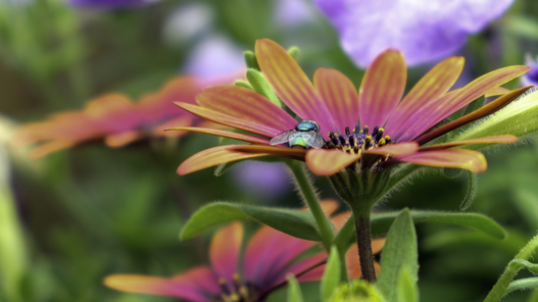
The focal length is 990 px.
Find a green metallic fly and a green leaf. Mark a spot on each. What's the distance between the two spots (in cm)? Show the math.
Green metallic fly: at (301, 136), depth ≈ 15.1 cm
Green leaf: at (421, 218), depth ≈ 16.3 cm
Difference in the image plane ≈ 2.3 cm
Depth difference = 16.3 - 15.1 = 1.2 cm
Straight-line distance = √(difference in the image plane² + depth difference²) = √(2.3² + 1.2²) = 2.6 cm
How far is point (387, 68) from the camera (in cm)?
15.9
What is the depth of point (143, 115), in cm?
24.4
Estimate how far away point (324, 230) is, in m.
0.16
